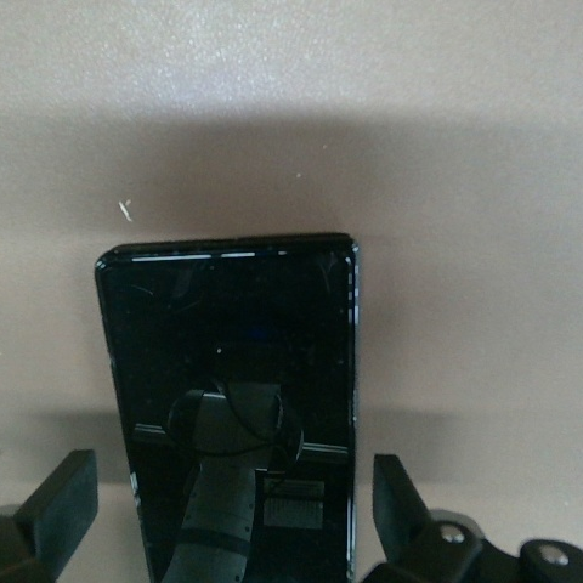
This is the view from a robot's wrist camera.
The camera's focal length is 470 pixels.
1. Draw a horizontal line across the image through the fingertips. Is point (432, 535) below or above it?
Below.
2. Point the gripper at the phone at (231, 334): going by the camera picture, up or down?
Up.
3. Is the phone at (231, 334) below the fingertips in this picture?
No.
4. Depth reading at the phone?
12.8 cm.
